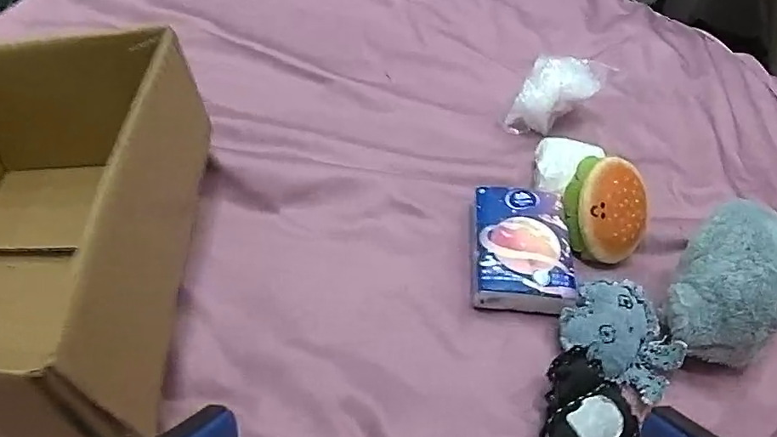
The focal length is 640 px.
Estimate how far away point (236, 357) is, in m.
0.289
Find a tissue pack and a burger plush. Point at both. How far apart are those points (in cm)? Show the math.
Tissue pack: at (524, 263), depth ≈ 32.1 cm
Burger plush: at (605, 195), depth ≈ 33.7 cm
Gap in the image plane ≈ 6.0 cm
Depth gap = 33.7 − 32.1 = 1.6 cm
Distance = √(gap in the image plane² + depth gap²) = √(6.0² + 1.6²) = 6.2 cm
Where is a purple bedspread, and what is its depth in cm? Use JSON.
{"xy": [360, 41], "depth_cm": 46.4}
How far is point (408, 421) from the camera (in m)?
0.281
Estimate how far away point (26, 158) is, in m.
0.339
